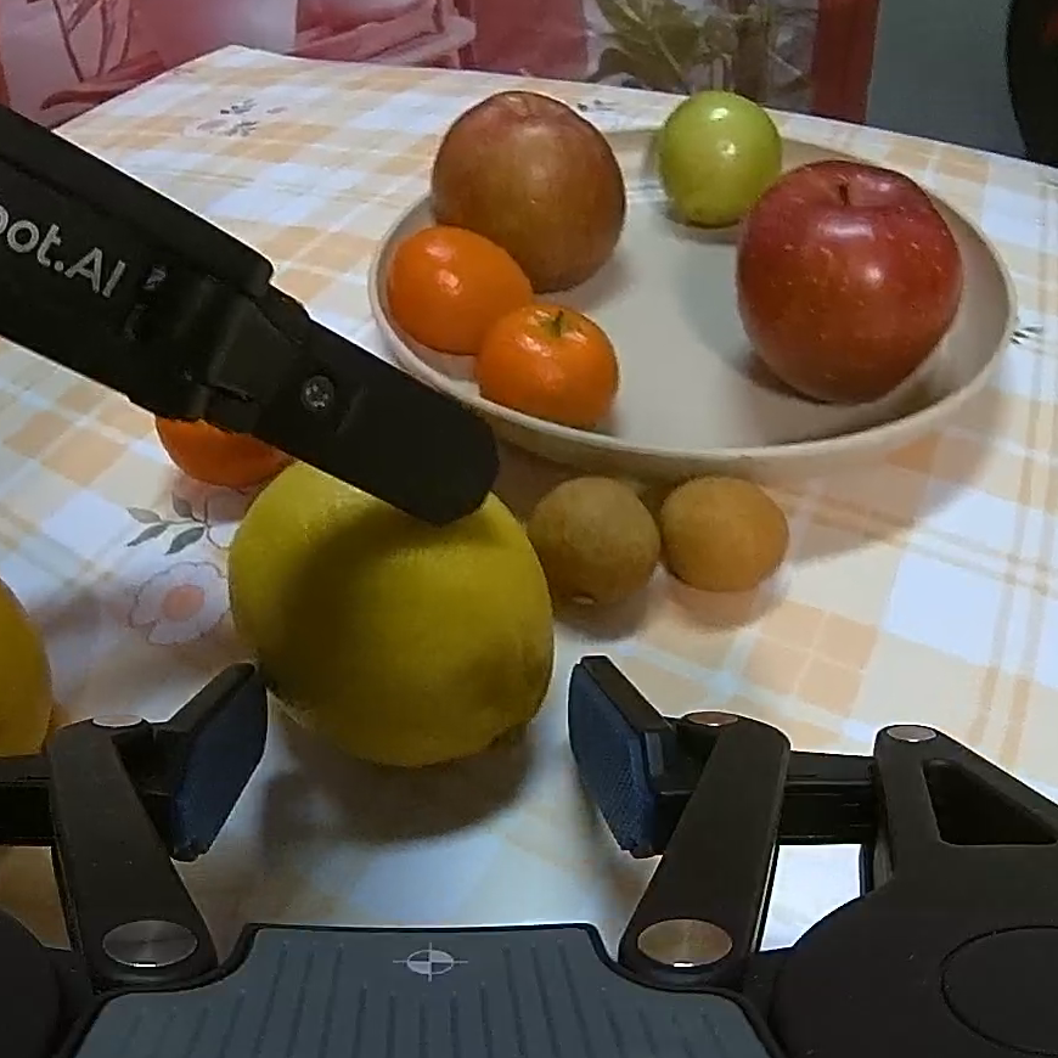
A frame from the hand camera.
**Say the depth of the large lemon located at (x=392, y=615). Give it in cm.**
12.9 centimeters

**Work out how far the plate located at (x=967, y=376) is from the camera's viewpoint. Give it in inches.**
7.9 inches

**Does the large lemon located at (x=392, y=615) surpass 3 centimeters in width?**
yes

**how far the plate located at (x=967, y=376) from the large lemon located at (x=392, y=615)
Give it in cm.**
16.6 centimeters

